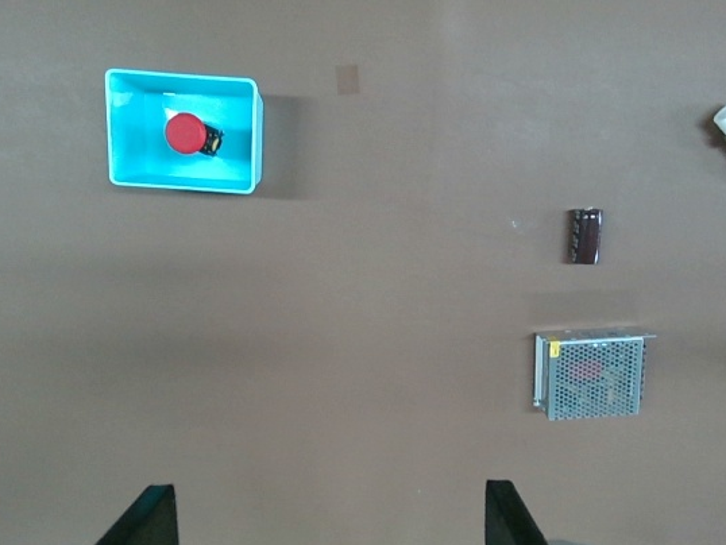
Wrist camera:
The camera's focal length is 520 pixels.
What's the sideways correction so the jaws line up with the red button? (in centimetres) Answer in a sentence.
That's 16.4 cm to the left.

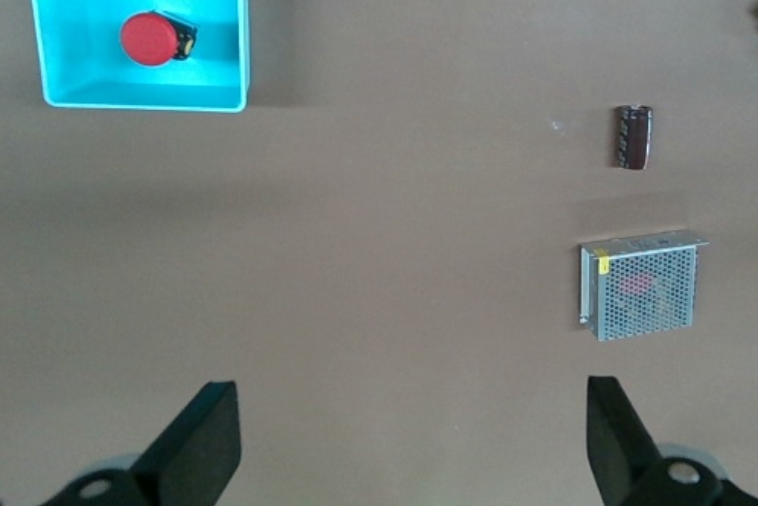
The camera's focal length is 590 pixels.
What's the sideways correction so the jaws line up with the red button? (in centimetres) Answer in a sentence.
That's 21.3 cm to the left.

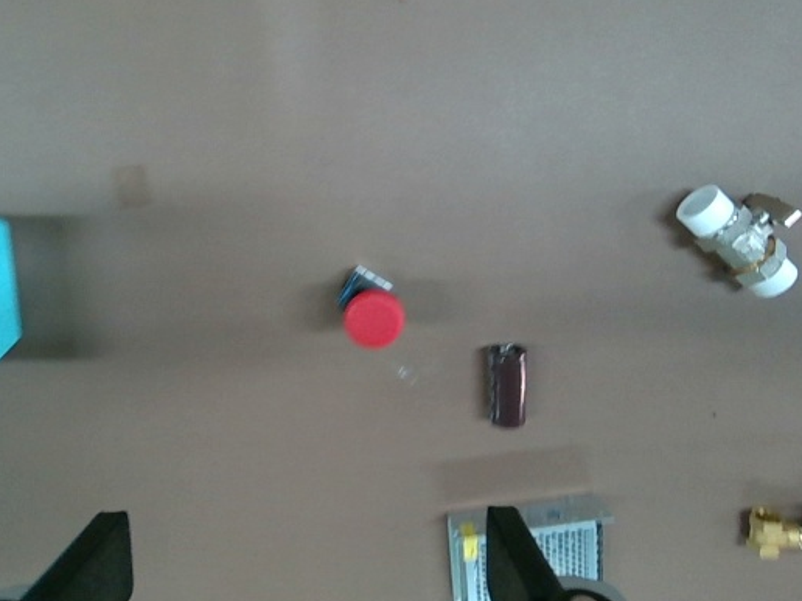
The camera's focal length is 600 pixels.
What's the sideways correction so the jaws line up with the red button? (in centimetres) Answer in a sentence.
That's 2.5 cm to the right.

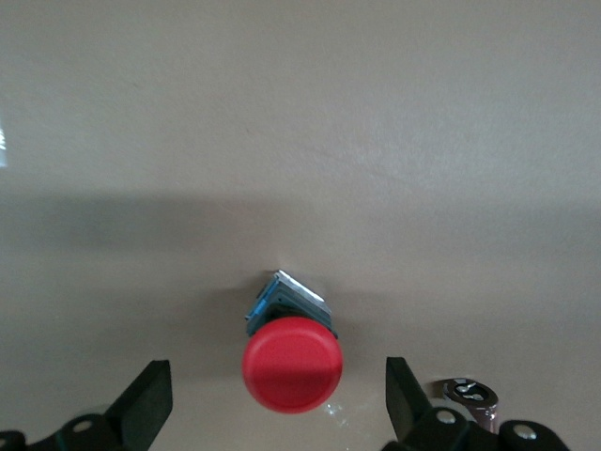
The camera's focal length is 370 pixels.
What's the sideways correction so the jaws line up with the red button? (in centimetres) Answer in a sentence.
That's 0.7 cm to the right.

